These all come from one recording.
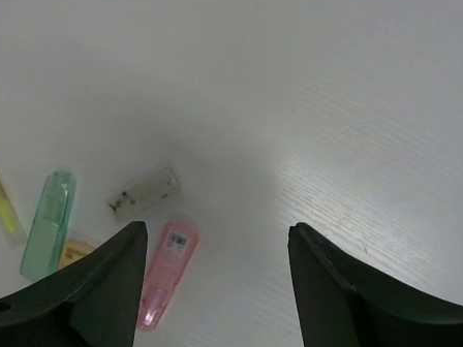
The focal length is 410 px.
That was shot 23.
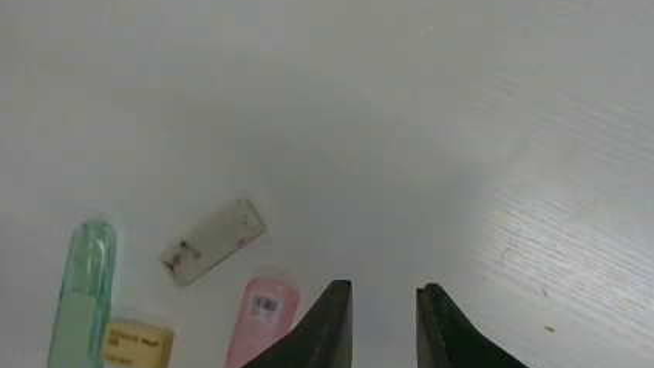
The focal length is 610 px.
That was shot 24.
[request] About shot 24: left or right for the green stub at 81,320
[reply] left
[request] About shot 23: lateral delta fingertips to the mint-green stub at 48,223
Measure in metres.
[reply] 0.130 meters to the left
